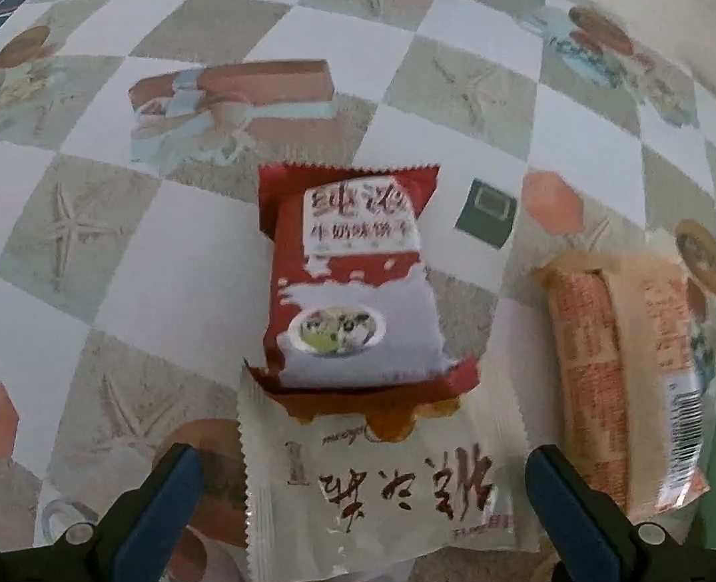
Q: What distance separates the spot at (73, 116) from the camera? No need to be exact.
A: Roughly 0.15 meters.
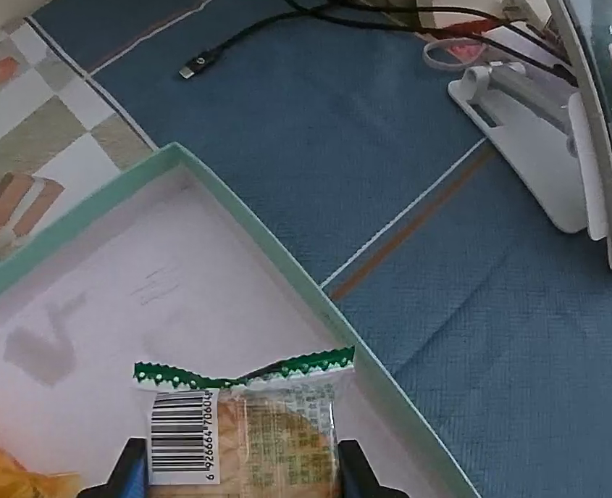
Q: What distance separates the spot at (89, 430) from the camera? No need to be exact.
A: Roughly 0.16 meters.
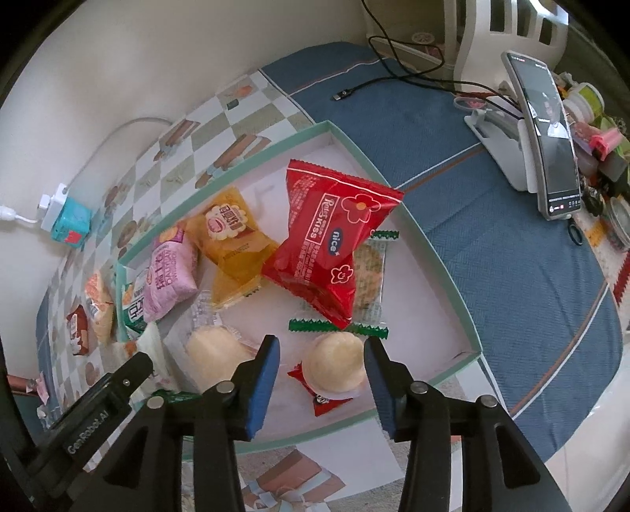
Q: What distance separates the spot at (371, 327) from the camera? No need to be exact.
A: Roughly 0.15 meters.
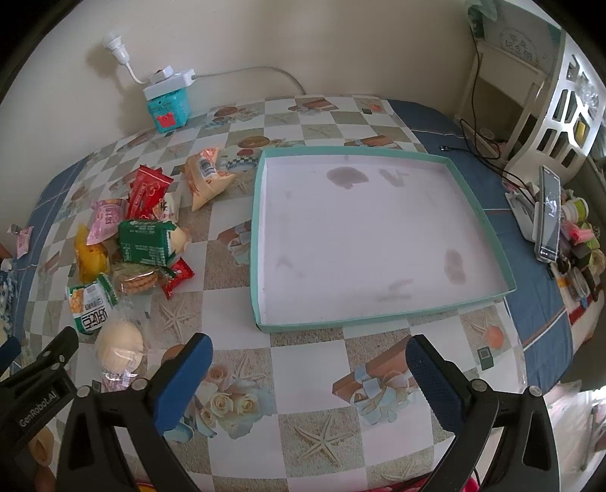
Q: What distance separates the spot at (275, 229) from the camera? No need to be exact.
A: Roughly 0.25 meters.
